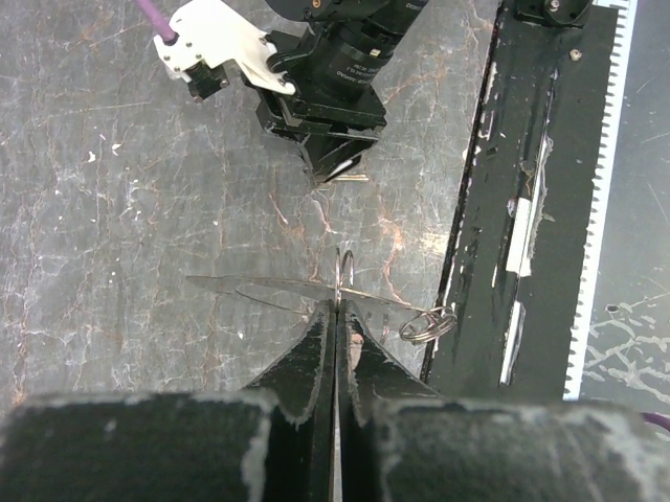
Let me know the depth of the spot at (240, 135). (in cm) That's 43.5 cm.
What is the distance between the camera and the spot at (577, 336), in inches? Looks like 15.1 in.
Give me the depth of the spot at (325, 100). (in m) The depth is 0.303 m.
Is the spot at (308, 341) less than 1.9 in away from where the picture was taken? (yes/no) no
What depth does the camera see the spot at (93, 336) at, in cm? The spot at (93, 336) sits about 40.4 cm away.
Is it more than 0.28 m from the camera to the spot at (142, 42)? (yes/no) yes
